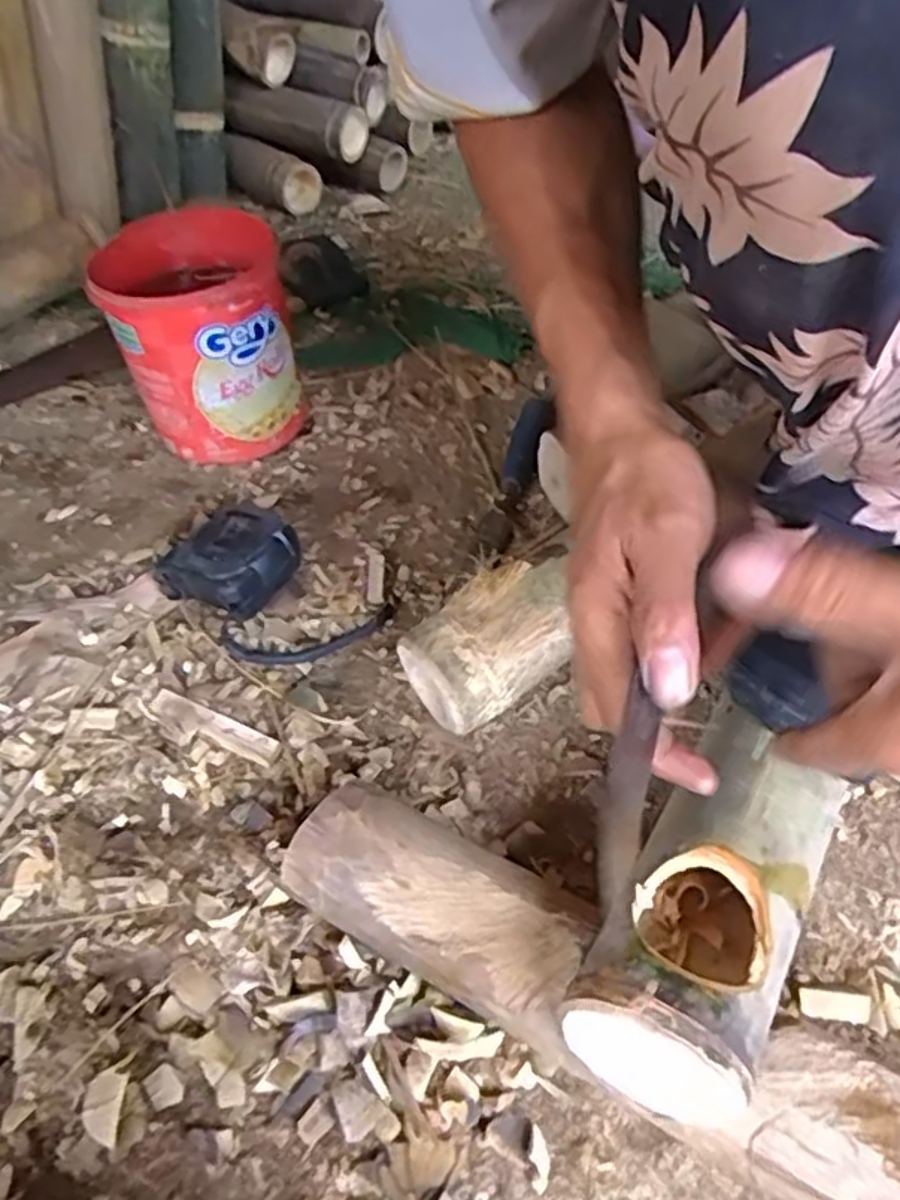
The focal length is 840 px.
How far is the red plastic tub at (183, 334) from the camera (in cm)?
68.5
